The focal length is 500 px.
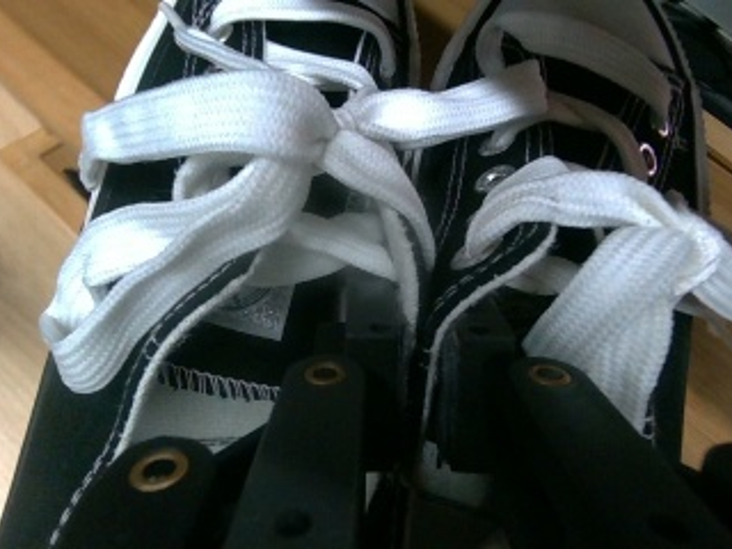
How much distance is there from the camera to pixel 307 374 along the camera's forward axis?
7.5 cm

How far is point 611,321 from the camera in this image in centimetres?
8.2

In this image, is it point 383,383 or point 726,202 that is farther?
point 726,202

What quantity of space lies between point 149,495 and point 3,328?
33.8 centimetres

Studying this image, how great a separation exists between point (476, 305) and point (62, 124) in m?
0.16

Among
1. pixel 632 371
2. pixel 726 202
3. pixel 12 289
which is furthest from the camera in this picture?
pixel 12 289

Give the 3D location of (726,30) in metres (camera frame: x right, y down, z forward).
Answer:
(0.909, -0.615, 1.259)

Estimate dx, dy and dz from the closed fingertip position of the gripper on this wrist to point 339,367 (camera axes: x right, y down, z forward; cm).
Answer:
(-1.1, 0.8, -3.6)

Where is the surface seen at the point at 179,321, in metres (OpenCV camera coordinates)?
(-0.035, 0.009, 0.093)

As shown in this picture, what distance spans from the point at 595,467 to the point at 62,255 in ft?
1.23

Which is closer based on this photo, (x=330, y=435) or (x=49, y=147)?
(x=330, y=435)

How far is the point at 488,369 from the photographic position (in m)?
0.08

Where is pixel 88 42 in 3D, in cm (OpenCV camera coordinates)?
(-11.0, -9.2, 19.3)

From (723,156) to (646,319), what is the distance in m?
0.22

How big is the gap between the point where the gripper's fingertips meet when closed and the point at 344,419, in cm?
5.1

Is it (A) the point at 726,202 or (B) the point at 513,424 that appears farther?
(A) the point at 726,202

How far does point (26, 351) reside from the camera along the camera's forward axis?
31.4 centimetres

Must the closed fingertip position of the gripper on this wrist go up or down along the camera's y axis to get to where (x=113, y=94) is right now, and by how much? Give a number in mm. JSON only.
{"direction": "up", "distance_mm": 74}

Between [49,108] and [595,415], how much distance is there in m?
0.20

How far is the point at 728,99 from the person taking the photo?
4.695 ft

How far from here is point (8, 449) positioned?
290 millimetres

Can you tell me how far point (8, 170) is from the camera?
36.0cm

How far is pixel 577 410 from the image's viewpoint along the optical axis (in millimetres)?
66

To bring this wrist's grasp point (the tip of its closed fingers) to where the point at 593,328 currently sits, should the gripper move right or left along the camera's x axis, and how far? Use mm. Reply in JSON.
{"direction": "right", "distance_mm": 31}

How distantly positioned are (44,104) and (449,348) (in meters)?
0.17

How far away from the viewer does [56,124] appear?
174 mm

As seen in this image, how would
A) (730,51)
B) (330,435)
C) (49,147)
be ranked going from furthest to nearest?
(730,51)
(49,147)
(330,435)
